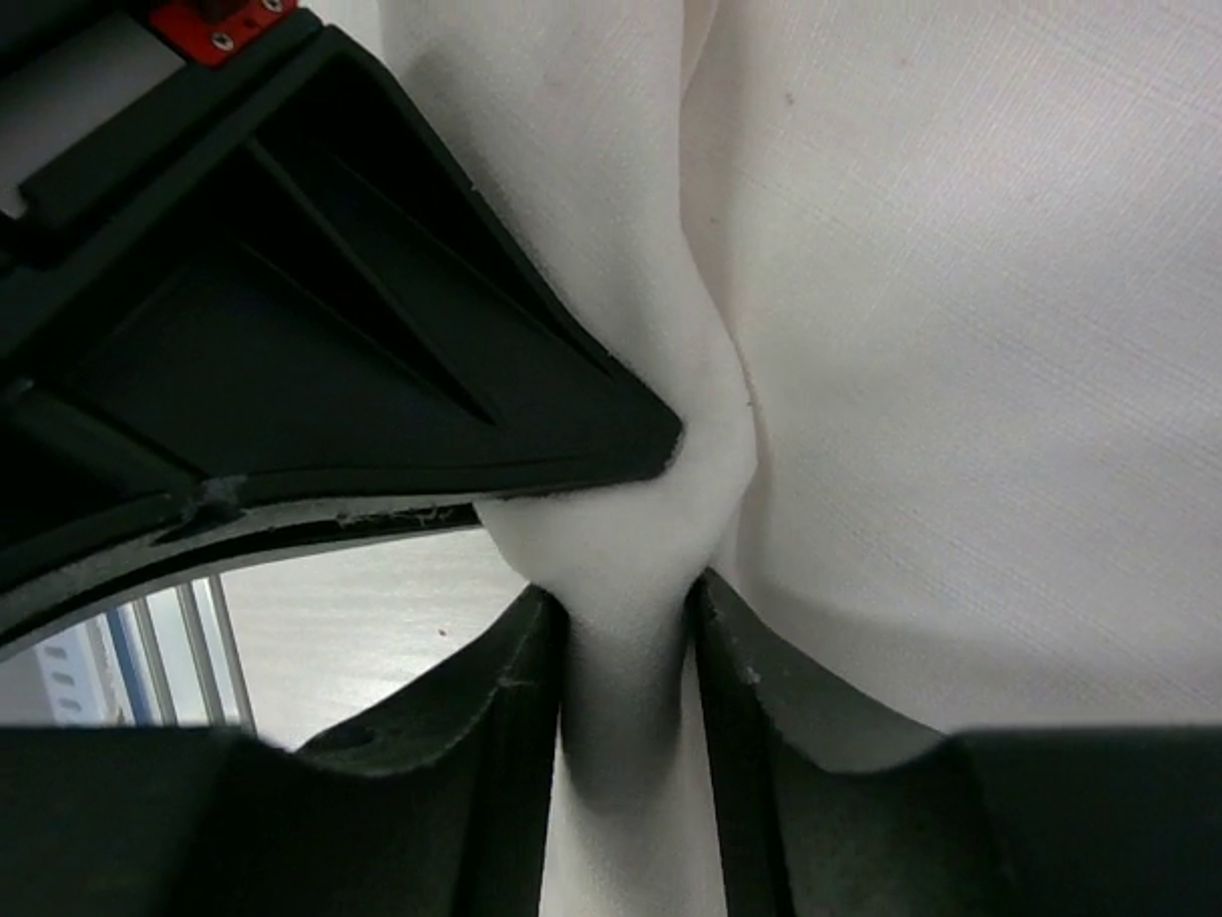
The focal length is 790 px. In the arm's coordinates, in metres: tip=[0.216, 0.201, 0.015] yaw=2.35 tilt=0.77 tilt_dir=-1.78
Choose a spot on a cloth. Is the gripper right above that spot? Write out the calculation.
Cloth: at (975, 236)
Going straight down, the gripper lands at: (629, 594)
Error right in the picture ≈ 0.055 m
Error up in the picture ≈ 0.064 m
Picture right, in the arm's axes = (cos(yaw), sin(yaw)) = (cos(2.35), sin(2.35)) = (-0.703, 0.711)
Picture up, in the arm's axes = (-sin(yaw), cos(yaw)) = (-0.711, -0.703)
Move = error right × picture right + error up × picture up = 0.055 × (-0.703, 0.711) + 0.064 × (-0.711, -0.703) = (-0.084, -0.006) m
Goal = tip + move = (0.216, 0.201) + (-0.084, -0.006) = (0.132, 0.195) m
Distance to move = √((-0.084)² + (-0.006)²) = 0.084 m
Lined up (within 0.02 m)? 0.084 ≥ 0.02, so no
